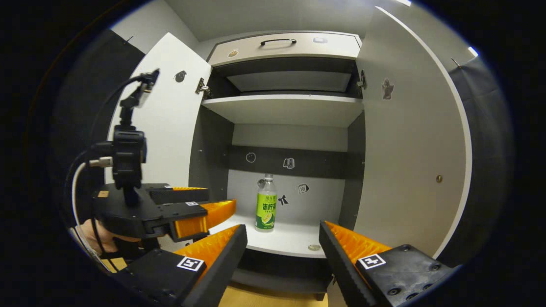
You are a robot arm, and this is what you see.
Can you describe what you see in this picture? I see an open white cabinet with its two doors swung wide and a bottle with a green label standing on a lower shelf, with black and orange gripper fingers in the foreground.
What's the distance from my viewpoint to the spot at x=313, y=246? 35.6 centimeters
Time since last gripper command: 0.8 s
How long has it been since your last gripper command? It has been 0.8 s since my last gripper command.
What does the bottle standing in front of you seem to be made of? It seems to be made of clear plastic.
